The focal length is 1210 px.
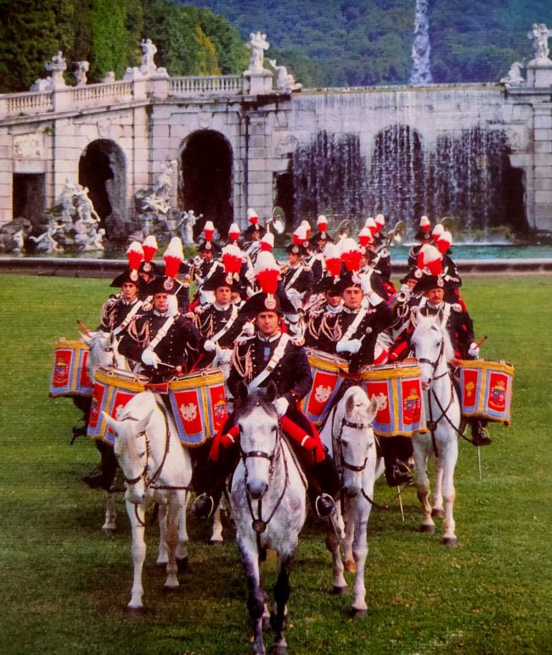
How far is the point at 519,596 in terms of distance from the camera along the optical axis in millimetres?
9688

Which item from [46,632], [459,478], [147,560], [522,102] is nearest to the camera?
[46,632]

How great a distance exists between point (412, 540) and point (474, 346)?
2.41 m

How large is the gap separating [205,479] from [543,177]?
35.7m

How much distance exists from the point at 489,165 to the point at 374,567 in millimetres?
34523

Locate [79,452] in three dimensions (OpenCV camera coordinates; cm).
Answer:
(-250, 159, 1535)

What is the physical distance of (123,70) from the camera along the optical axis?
156ft

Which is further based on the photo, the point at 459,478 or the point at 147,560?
the point at 459,478

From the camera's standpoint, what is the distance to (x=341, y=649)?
8.51 meters

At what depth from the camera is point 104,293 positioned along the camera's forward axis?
2838cm

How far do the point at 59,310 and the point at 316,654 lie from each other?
18550mm

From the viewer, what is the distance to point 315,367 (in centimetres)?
1061

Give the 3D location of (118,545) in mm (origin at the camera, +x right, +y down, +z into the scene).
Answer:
(-1450, 2012, 11125)

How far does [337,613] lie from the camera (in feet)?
30.2

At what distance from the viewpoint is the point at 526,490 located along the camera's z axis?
13.2 m

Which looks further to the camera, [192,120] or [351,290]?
[192,120]

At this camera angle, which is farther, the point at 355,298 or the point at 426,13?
the point at 426,13

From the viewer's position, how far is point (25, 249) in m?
37.5

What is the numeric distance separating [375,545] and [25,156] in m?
32.1

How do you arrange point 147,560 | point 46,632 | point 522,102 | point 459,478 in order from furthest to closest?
point 522,102
point 459,478
point 147,560
point 46,632

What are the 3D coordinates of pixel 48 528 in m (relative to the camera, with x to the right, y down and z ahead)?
(-2.20, 1.95, 11.72)

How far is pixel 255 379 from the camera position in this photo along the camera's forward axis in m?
9.14

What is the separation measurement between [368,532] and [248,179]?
33165 mm
